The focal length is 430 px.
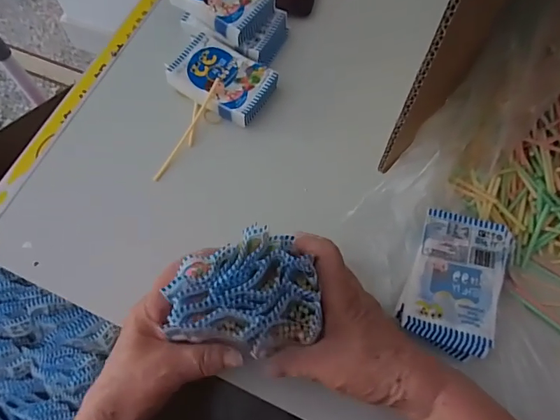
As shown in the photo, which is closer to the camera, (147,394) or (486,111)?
(147,394)

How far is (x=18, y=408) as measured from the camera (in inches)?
16.83

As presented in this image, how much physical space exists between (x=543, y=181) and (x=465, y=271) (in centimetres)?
10.9

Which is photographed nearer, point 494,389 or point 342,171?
point 494,389

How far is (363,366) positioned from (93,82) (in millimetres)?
413

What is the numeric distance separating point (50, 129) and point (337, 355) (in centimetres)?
37.9

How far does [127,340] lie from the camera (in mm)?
309

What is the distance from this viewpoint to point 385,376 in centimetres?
29.9

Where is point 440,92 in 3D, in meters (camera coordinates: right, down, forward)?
(0.135, -0.101, 0.369)

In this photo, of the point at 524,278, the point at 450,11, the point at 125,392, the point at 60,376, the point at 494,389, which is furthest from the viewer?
the point at 60,376

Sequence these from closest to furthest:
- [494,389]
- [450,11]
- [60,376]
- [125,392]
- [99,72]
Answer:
[450,11] < [125,392] < [494,389] < [60,376] < [99,72]

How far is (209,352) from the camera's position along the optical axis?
309 mm

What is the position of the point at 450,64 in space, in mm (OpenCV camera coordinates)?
(141, -122, 363)

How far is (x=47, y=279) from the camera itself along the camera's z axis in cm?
39.5

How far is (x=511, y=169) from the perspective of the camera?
0.41 meters

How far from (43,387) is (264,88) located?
388 millimetres

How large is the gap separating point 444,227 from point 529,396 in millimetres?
143

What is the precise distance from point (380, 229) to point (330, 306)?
12.1 centimetres

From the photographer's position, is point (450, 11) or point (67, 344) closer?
point (450, 11)

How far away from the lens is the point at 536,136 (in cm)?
40.0

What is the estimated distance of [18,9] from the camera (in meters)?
1.41

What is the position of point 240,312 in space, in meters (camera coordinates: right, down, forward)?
(-0.028, 0.070, 0.293)

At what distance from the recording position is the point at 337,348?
0.31 meters
